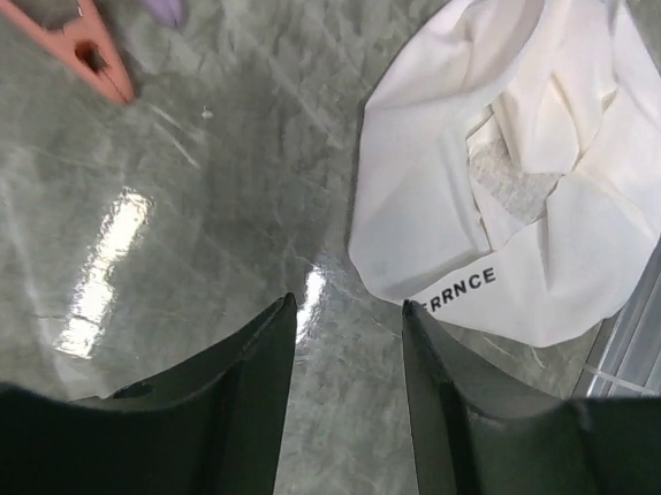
<question>Would the orange clip @ (75,44) sit on the right once the photo is rotated through 180 degrees?</question>
<answer>Yes</answer>
<question>If the orange clip @ (75,44) is the target, is a leftward correction in the camera view the wrong move?</question>
<answer>No</answer>
